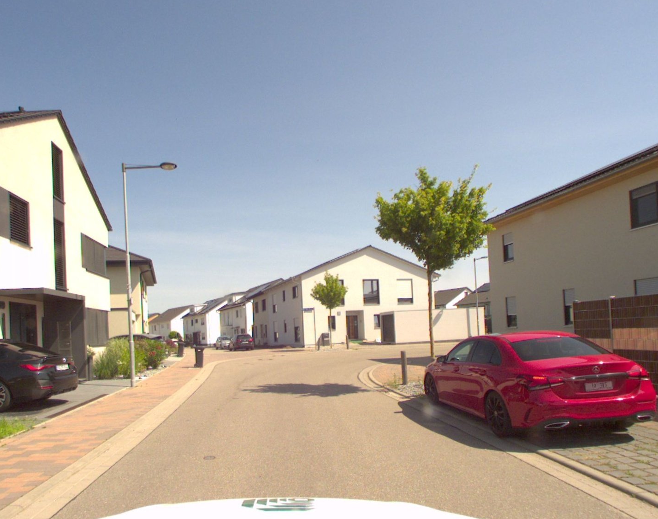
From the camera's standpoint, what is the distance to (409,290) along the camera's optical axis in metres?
41.8

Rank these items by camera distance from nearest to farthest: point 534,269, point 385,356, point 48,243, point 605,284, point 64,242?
point 48,243, point 64,242, point 605,284, point 534,269, point 385,356

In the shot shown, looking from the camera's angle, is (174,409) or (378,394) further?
(378,394)

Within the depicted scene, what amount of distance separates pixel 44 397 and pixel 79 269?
945 centimetres

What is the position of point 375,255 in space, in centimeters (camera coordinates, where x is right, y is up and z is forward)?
(382, 13, 4094)

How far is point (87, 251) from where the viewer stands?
17.3 m

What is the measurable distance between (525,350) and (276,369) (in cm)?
1283

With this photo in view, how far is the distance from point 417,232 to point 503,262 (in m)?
10.8

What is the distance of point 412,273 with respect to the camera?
4214cm

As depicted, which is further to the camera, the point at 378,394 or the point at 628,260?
the point at 628,260

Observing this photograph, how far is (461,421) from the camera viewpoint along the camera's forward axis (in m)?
7.51

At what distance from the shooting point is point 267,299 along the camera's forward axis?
48.4 metres

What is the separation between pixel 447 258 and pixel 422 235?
1.06 meters

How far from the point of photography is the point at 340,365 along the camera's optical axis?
19.4 m

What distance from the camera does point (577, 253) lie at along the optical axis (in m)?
17.2

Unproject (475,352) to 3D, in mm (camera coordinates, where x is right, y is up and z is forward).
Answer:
(2345, -1534, 7550)

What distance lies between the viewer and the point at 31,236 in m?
12.8

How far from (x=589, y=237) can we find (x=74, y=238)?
1827 cm

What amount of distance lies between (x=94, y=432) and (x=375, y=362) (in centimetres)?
1580

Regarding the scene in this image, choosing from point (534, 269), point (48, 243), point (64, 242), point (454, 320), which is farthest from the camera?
point (454, 320)

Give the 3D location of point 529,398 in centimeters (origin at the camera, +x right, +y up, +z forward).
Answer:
(247, -175, 578)

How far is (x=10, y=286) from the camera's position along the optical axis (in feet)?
37.1

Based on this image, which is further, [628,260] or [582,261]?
[582,261]
